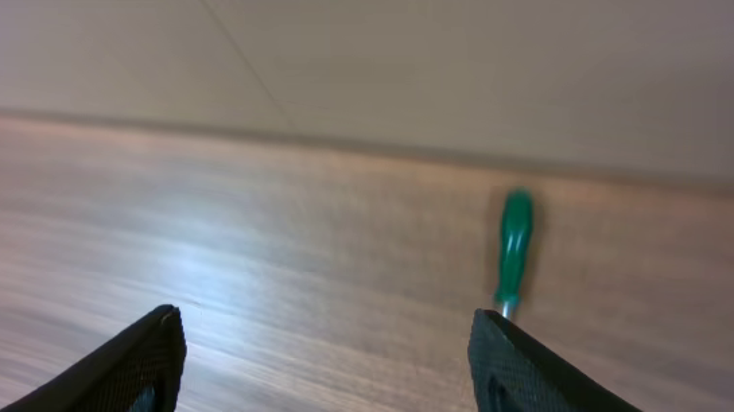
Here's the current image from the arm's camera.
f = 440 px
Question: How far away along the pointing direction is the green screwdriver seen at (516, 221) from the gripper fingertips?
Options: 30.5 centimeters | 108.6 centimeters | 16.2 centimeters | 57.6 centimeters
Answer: 16.2 centimeters

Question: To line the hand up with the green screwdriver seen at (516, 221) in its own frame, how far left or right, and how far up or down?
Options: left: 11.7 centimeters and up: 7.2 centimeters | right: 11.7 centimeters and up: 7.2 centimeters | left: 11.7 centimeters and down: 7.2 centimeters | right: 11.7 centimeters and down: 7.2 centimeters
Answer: right: 11.7 centimeters and down: 7.2 centimeters

